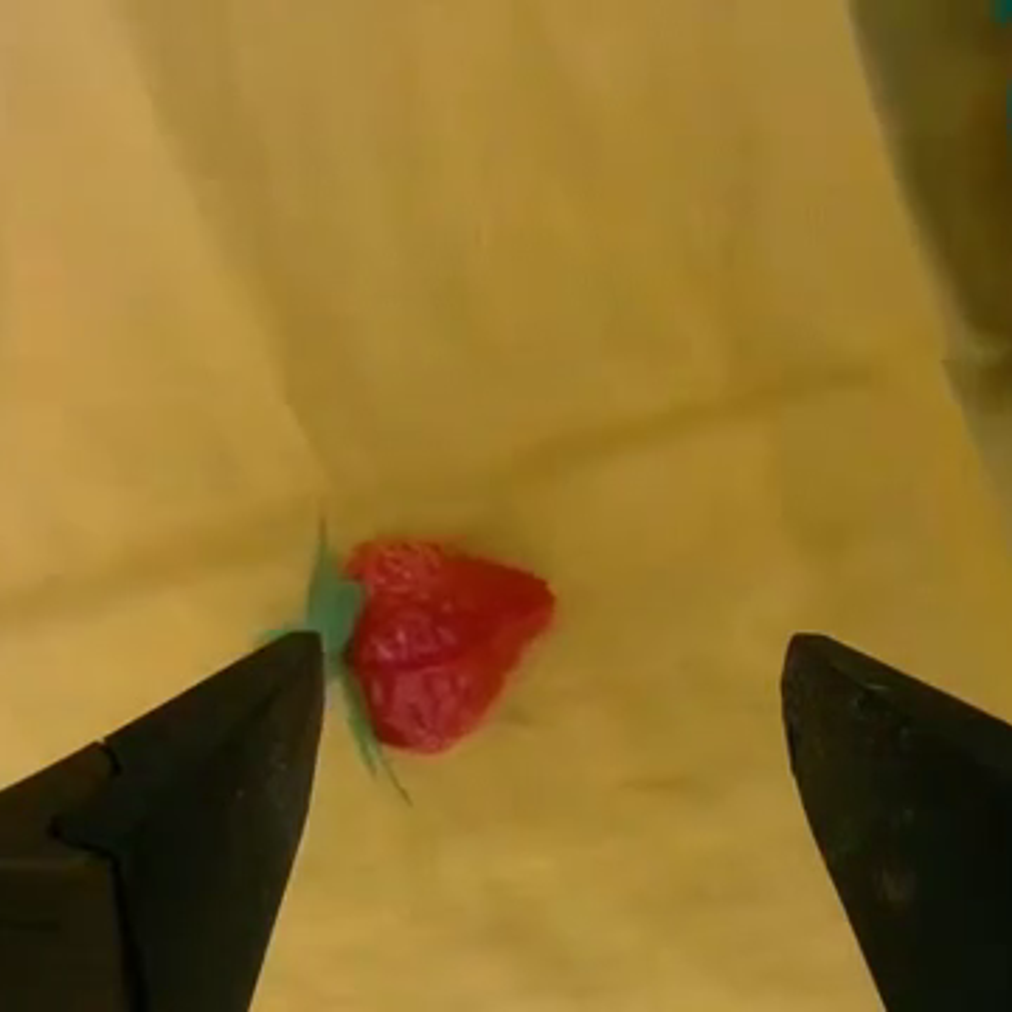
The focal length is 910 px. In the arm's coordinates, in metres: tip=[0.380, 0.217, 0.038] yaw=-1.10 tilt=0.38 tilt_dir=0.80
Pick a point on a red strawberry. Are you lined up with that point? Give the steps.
Red strawberry: pixel (456, 608)
Where the gripper would land: (570, 632)
Error right in the image ≈ -0.016 m
Error up in the image ≈ 0.006 m
Image right, in the arm's axes = (cos(yaw), sin(yaw)) = (cos(-1.10), sin(-1.10)) = (0.454, -0.891)
Image up, in the arm's axes = (-sin(yaw), cos(yaw)) = (0.891, 0.454)
Move = error right × image right + error up × image up = -0.016 × (0.454, -0.891) + 0.006 × (0.891, 0.454) = (-0.002, 0.017) m
Goal = tip + move = (0.380, 0.217) + (-0.002, 0.017) = (0.378, 0.234) m
Length of the move = √((-0.002)² + 0.017²) = 0.017 m
Lined up (within 0.02 m)? 0.017 < 0.02, so yes
